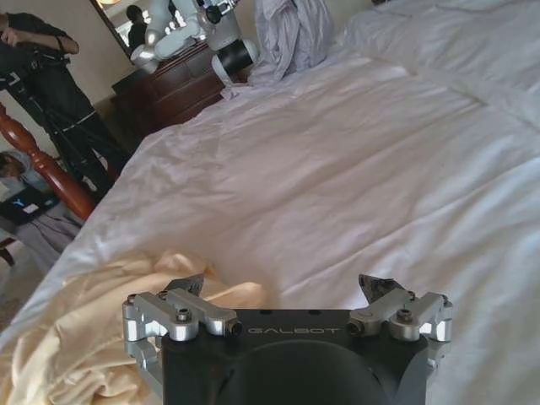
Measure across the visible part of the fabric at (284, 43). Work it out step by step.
Real span ≈ 27.8 cm
Edges: (260, 43), (331, 43)
Apparent span = 331 − 260 = 71 px
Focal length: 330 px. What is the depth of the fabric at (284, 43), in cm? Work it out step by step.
Depth = focal length × real span / apparent span = 330 × 27.8 / 71 = 129.2 cm
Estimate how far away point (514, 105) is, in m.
0.447
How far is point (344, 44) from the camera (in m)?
1.381
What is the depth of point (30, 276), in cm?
289.5
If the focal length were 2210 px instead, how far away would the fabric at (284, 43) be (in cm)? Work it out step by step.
Depth = focal length × real span / apparent span = 2210 × 27.8 / 71 = 865.3 cm
